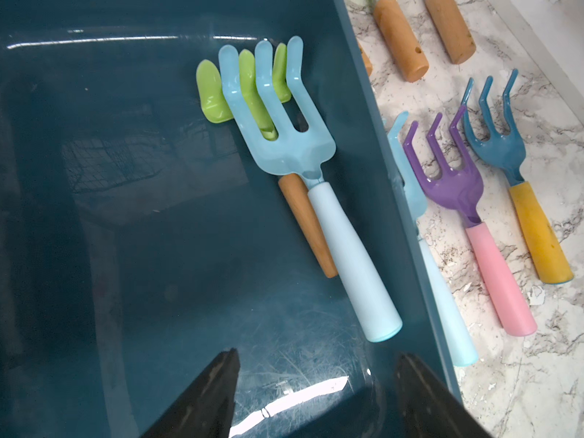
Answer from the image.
Q: depth of the point at <410, 373>
(Unit: metres) Number only.
A: 0.073
Q: depth of the point at <257, 219>
(Unit: metres) Number only.
A: 0.194
Q: depth of the point at <286, 214>
(Unit: metres) Number only.
A: 0.198
